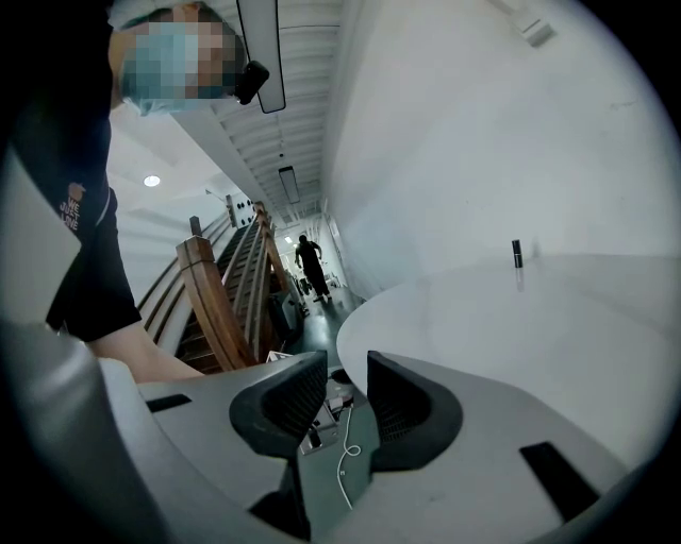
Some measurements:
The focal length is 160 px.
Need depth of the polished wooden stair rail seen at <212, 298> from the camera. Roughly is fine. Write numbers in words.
seventy-one centimetres

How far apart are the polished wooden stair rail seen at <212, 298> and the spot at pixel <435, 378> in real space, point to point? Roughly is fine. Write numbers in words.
ninety-nine centimetres

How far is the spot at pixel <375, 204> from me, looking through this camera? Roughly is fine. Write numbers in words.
one hundred twenty-four centimetres

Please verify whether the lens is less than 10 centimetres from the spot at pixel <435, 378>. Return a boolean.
true

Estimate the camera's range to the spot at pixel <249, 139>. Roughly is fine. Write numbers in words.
one hundred thirty-nine centimetres

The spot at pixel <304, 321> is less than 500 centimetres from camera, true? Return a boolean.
true

